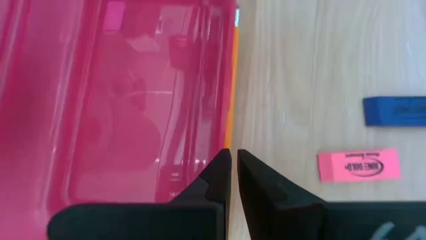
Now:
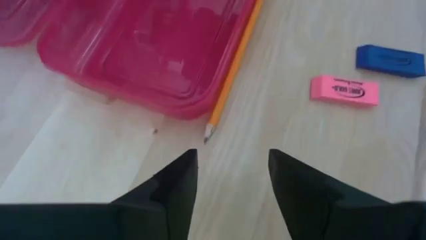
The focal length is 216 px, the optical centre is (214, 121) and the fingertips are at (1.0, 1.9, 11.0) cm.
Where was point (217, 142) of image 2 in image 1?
out of view
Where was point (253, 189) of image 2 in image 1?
out of view
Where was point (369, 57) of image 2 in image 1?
[380, 114]
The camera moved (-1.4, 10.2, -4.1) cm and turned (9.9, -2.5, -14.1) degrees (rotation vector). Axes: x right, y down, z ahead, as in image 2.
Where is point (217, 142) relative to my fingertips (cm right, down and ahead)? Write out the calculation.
Match in image 1: out of view, so can't triangulate
Depth ≈ 16.5 cm
Right of the camera = (x - centre x) × depth / focal length = (217 - 214) × 16.5 / 216 = 0.2 cm
Down from the camera = (y - centre y) × depth / focal length = (142 - 121) × 16.5 / 216 = 1.6 cm
Offset = (right, down, depth) - fingertips = (0.2, 1.6, 16.5) - (1.0, 1.9, 11.0) = (-0.8, -0.3, 5.5) cm
Between the fingers? no
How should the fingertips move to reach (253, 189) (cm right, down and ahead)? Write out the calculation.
Match in image 1: out of view, so can't triangulate
Depth ≈ 15.3 cm
Right of the camera = (x - centre x) × depth / focal length = (253 - 214) × 15.3 / 216 = 2.8 cm
Down from the camera = (y - centre y) × depth / focal length = (189 - 121) × 15.3 / 216 = 4.8 cm
Offset = (right, down, depth) - fingertips = (2.8, 4.8, 15.3) - (1.0, 1.9, 11.0) = (1.8, 2.9, 4.3) cm
Between the fingers? no
